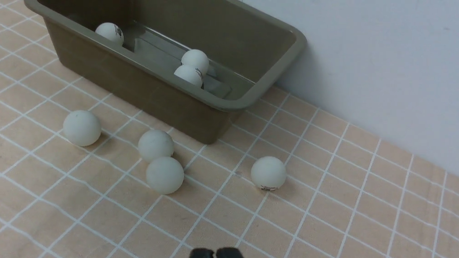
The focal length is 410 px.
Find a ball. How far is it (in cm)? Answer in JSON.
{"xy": [82, 126], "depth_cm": 44.4}
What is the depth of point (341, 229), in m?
0.46
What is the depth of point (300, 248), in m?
0.43
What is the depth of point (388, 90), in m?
0.56
